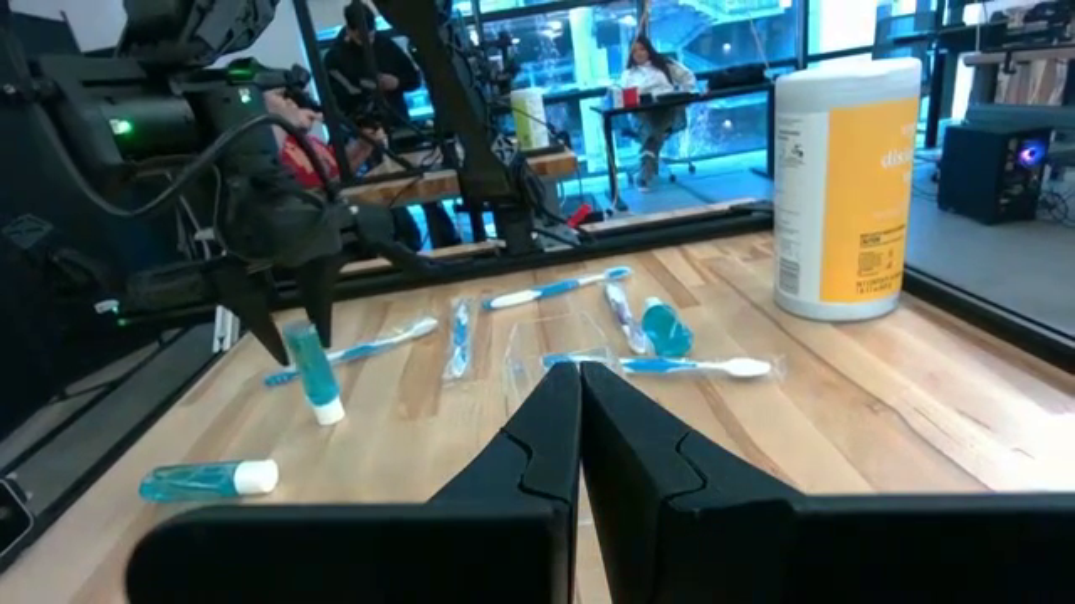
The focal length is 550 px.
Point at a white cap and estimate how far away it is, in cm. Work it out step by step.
Location: (256, 477)
Endpoints: (234, 477), (277, 477)
Size in pixels = 277 - 234 = 43 px
Actual size ≈ 2.8 cm
Depth = focal length · actual size / size in pixels = 550 · 2.8 / 43 = 35.8 cm
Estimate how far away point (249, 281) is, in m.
0.383
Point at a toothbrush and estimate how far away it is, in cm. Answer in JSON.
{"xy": [565, 286], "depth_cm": 65.8}
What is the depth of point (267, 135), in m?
0.381
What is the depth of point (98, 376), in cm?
272.4
